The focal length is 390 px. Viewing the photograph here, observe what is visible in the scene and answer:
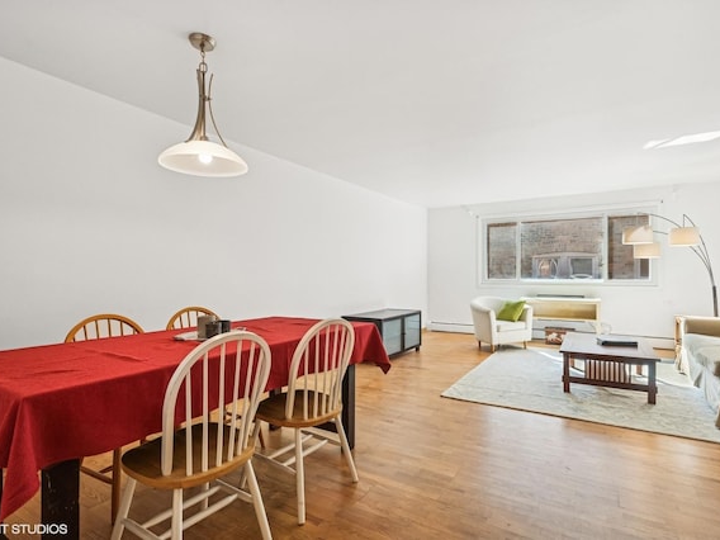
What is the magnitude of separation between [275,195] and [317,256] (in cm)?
94

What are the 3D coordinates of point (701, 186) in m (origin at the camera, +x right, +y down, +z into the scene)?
(4.87, -1.19, 5.43)

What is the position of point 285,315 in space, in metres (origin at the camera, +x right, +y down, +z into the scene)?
(-0.82, 0.50, 4.35)

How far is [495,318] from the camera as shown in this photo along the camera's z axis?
5.54 meters

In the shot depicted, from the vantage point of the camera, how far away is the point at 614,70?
2379 millimetres

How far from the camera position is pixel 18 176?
8.12 feet

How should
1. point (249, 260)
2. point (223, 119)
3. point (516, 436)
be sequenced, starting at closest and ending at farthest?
point (516, 436), point (223, 119), point (249, 260)

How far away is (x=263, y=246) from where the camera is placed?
4.13 metres

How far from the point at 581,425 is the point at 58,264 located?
392cm

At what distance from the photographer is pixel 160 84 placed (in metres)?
2.67

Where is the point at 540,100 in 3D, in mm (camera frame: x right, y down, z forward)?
(1325, -1240, 2819)

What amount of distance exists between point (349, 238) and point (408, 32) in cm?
355

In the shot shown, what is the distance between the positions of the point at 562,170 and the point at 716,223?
8.57 feet

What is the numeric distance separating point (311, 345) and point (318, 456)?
882 millimetres

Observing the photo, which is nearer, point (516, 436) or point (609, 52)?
point (609, 52)

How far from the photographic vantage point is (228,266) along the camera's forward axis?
376 cm

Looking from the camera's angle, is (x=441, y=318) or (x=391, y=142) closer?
(x=391, y=142)

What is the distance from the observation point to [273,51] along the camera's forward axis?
223cm

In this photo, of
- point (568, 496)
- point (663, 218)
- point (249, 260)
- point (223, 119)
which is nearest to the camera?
point (568, 496)

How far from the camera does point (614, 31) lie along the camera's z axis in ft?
6.52

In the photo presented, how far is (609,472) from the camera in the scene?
7.40ft

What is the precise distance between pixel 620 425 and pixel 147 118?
4405 mm

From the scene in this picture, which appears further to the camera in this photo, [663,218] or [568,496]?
[663,218]
